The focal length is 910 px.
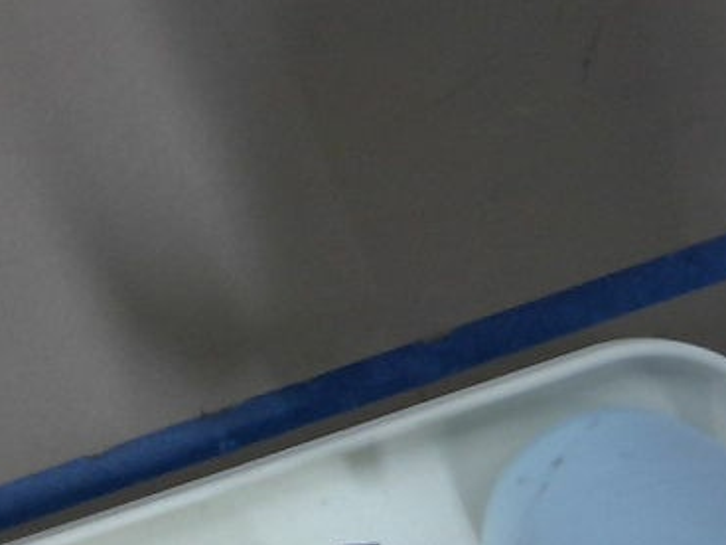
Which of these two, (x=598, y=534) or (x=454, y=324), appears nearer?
(x=598, y=534)

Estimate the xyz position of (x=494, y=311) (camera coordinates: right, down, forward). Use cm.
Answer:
(2.9, 0.8, 19.8)

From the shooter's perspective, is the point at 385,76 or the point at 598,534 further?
the point at 385,76

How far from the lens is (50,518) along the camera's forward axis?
20.8 centimetres

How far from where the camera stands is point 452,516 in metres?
0.204

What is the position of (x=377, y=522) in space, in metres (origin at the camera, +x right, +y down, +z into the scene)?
(0.003, 0.056, 0.204)

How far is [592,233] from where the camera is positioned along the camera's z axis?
0.639 ft

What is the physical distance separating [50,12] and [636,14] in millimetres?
118

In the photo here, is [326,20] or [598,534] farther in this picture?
[326,20]

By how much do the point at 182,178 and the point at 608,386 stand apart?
0.331 ft

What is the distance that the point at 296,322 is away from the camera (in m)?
0.198

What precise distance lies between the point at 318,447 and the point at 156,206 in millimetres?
61

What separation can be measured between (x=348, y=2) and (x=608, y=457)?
10.2 centimetres

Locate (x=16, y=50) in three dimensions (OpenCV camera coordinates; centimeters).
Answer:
(-6.9, -4.4, 18.6)

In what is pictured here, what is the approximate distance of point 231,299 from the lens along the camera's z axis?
197 mm

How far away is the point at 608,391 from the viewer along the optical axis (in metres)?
0.197

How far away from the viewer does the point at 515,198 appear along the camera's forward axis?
19.3cm

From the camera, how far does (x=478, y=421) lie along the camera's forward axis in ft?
0.654

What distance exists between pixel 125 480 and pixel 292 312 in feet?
0.176

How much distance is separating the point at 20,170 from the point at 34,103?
1.4 cm

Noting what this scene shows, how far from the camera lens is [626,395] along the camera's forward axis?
0.648 ft
